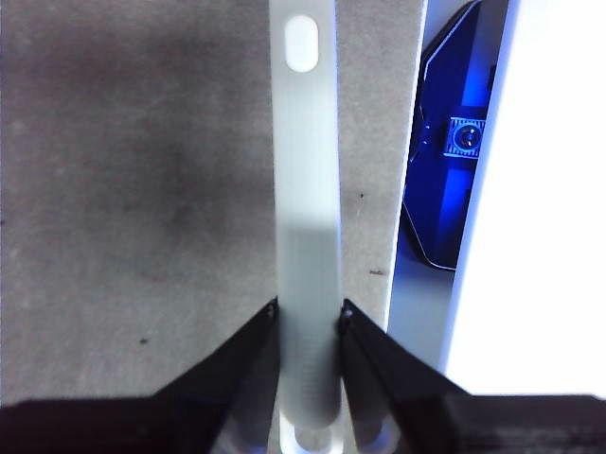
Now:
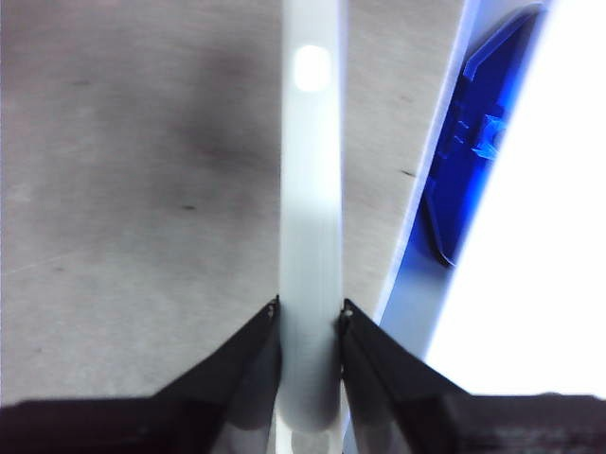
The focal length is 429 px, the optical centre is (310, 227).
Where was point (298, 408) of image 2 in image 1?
moved
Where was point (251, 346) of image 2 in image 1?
on the gripper
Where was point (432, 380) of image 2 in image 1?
on the gripper
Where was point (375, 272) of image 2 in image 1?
hidden
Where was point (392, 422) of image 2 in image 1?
on the gripper
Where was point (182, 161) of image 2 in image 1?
[129, 290]
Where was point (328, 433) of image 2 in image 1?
moved
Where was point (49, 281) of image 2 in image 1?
hidden
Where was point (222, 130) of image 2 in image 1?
[166, 253]
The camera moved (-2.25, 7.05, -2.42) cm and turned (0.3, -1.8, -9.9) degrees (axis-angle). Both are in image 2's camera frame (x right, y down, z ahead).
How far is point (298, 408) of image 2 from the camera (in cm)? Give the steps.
Match in image 1: it moved, so can't triangulate
Depth ≈ 11.5 cm
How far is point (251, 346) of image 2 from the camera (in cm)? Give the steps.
Match in image 1: it moves with the camera, so can't triangulate
Depth ≈ 9.9 cm
